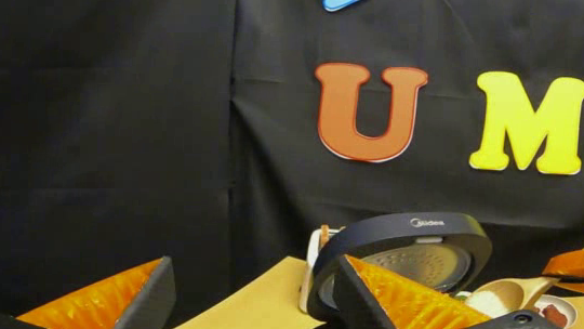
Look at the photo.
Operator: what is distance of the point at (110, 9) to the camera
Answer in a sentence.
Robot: The point at (110, 9) has a depth from the camera of 0.649 m.
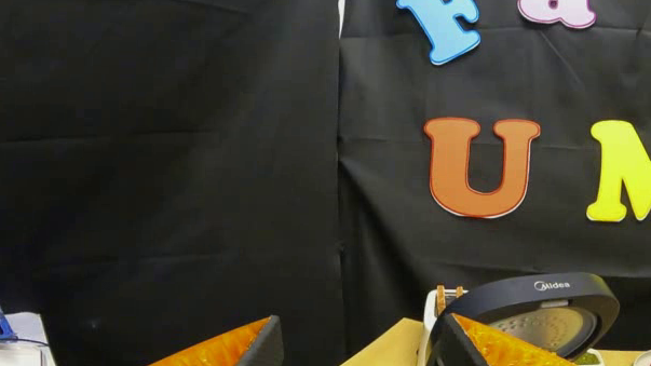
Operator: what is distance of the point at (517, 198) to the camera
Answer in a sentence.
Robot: The point at (517, 198) has a depth from the camera of 0.789 m.
